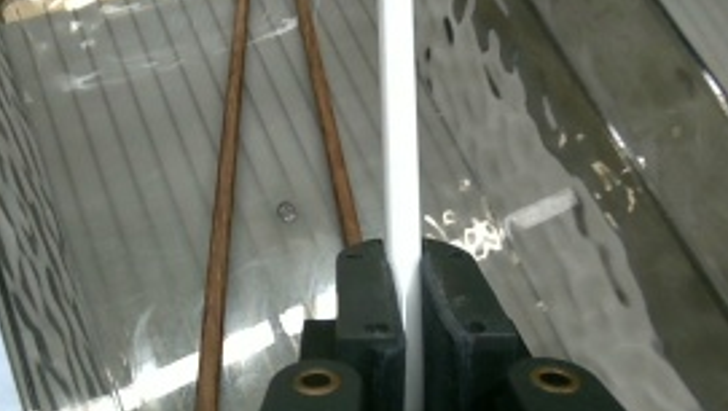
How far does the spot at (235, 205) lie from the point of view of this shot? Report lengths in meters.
Depth: 0.209m.

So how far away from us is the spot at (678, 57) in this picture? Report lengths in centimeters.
It's roughly 17.5cm from the lens.

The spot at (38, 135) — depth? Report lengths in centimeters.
20.9cm.

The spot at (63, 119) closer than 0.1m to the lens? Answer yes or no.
no

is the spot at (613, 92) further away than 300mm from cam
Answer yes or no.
no

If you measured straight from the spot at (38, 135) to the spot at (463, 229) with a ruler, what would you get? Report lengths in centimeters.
The distance is about 15.8cm.

